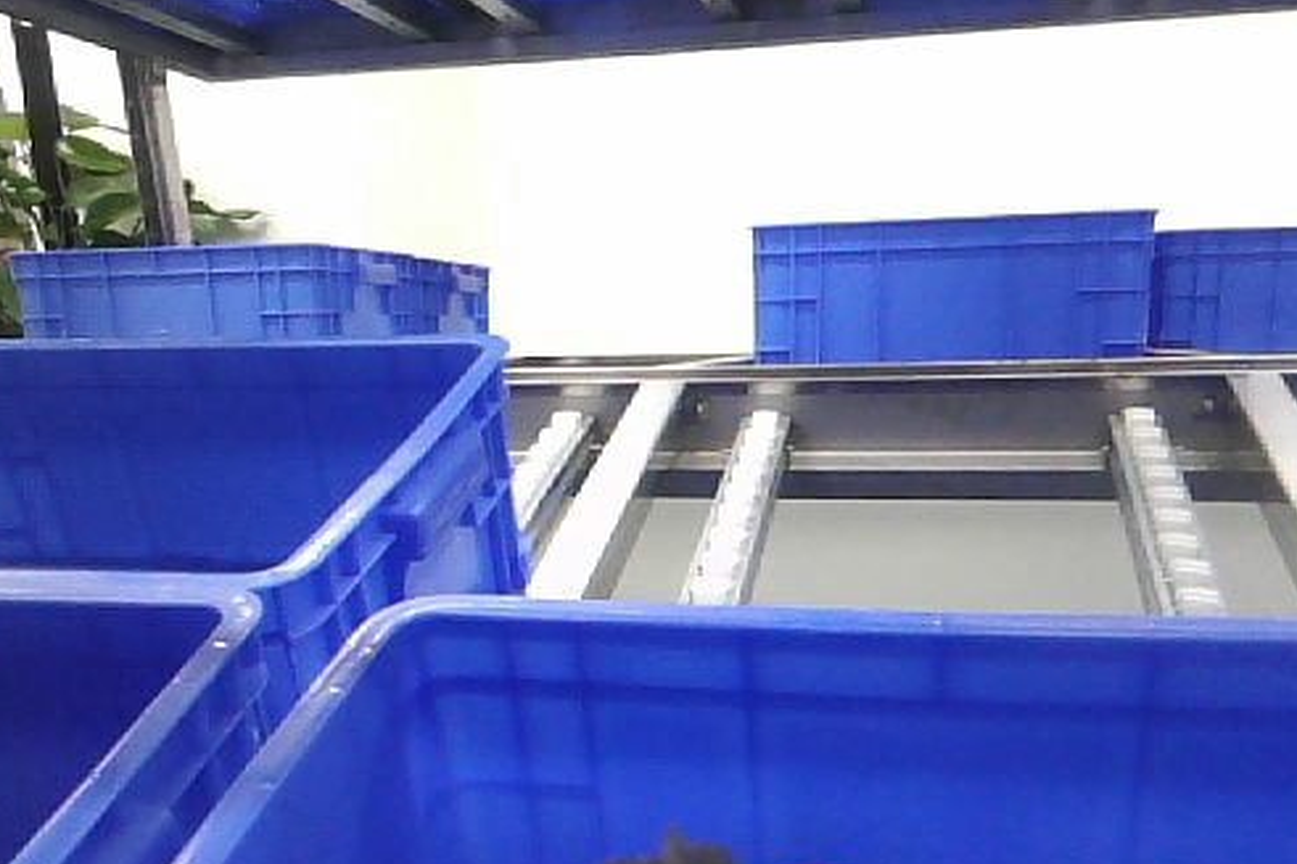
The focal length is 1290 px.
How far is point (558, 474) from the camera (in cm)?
103.0
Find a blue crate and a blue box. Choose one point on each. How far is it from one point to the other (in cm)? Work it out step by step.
Blue crate: at (1171, 862), depth ≈ 47.0 cm
Blue box: at (233, 289), depth ≈ 154.9 cm
Offset in the image plane ≈ 83.1 cm
Depth offset = 154.9 - 47.0 = 107.9 cm
Distance = √(offset in the image plane² + depth offset²) = √(83.1² + 107.9²) = 136.2 cm
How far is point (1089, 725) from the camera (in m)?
0.449
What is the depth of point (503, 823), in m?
0.527
